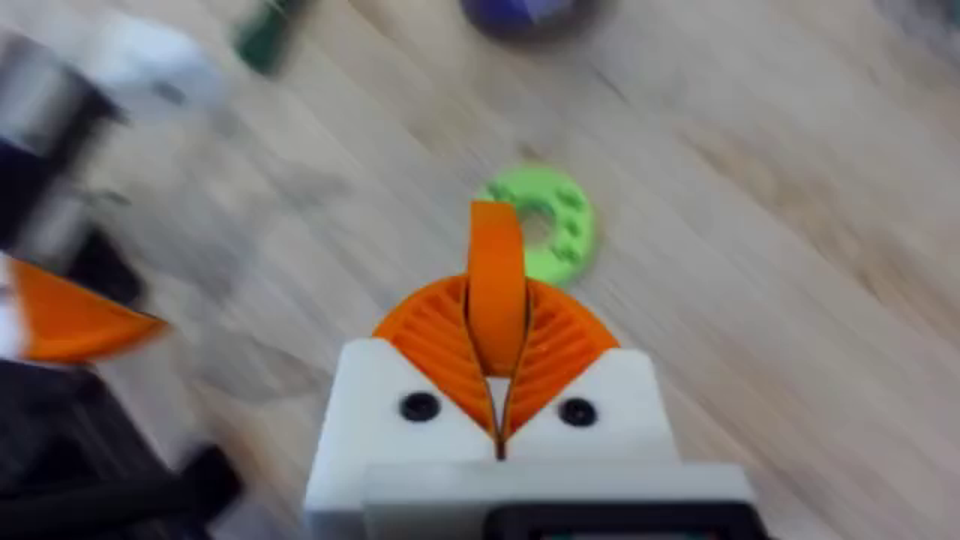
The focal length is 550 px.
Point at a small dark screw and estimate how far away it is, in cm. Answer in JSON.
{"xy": [422, 404], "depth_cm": 11.5}
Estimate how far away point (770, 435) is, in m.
0.363
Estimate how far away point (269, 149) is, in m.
0.461
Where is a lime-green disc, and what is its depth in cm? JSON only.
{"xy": [531, 186], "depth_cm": 40.5}
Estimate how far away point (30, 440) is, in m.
1.318
